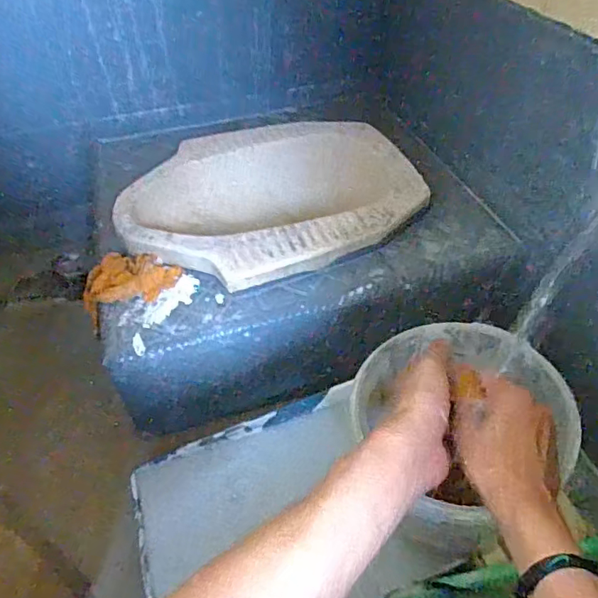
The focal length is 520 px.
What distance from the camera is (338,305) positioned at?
0.736 metres

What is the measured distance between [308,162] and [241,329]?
40.4 cm

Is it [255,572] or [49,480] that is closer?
[255,572]

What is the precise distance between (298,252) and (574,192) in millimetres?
363

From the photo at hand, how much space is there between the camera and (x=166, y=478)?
71.3 cm

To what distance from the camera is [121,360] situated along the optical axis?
68.2 cm

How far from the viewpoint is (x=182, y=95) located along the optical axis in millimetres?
1068

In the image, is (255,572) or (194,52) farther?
(194,52)

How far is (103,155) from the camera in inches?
42.69

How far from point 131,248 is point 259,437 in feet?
1.106

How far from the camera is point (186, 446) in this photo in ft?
2.422

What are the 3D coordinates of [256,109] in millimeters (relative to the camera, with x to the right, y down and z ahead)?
(-90, -407, 1108)

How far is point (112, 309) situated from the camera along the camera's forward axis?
29.24 inches

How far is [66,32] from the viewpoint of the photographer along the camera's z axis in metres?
0.921

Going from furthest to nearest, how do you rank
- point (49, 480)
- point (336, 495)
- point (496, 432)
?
point (49, 480) → point (496, 432) → point (336, 495)

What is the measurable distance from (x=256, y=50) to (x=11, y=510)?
0.916m

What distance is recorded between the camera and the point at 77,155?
1.066 meters

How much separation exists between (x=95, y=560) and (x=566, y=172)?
0.760 meters

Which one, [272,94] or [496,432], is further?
[272,94]

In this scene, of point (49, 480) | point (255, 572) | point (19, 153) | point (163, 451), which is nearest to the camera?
point (255, 572)

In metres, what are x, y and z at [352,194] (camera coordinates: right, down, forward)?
(0.101, -0.197, 0.971)

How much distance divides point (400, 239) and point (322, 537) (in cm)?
56.0

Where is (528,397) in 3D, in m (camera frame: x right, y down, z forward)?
(0.187, 0.080, 0.421)
